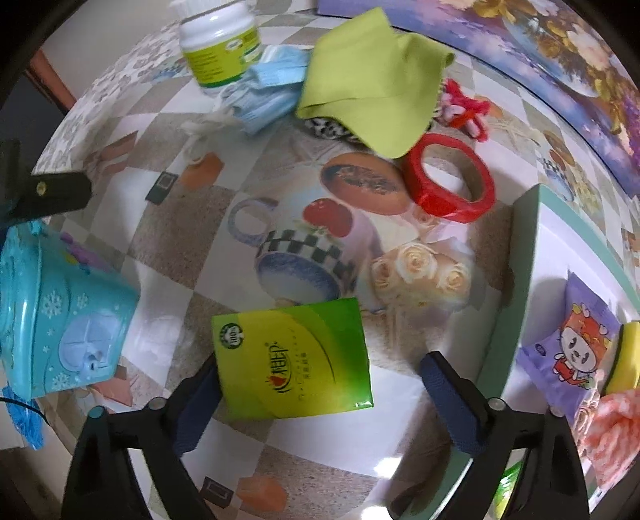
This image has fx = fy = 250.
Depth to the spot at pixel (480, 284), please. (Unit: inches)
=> 4.6 inches
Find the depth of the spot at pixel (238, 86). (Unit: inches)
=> 4.5 inches
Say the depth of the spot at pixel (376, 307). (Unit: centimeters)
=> 11.7 centimeters
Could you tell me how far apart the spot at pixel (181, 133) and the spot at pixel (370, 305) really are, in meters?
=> 0.182 meters
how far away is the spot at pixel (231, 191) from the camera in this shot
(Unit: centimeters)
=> 12.8 centimeters
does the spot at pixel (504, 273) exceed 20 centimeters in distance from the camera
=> no
